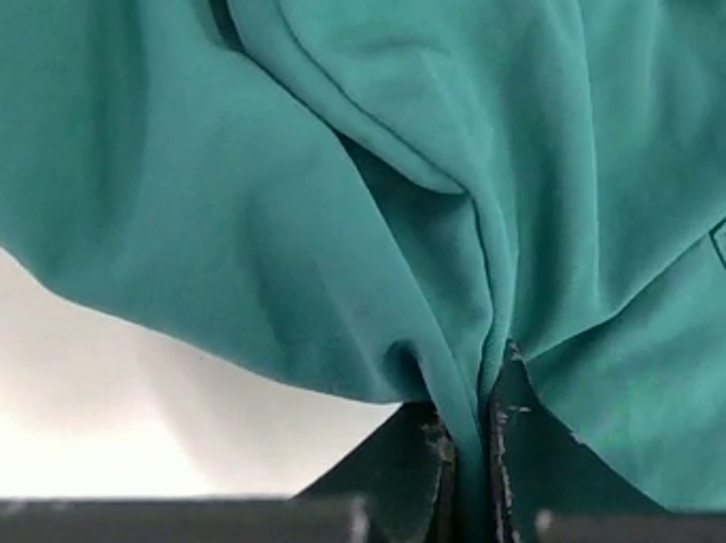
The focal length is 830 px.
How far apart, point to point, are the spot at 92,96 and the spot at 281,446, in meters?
0.116 meters
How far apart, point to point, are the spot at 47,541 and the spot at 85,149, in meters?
0.115 meters
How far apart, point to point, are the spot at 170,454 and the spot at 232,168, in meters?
0.104 meters
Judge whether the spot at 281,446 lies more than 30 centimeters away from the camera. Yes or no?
no
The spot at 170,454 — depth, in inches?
8.4 inches
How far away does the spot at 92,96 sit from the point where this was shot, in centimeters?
14.3 centimeters
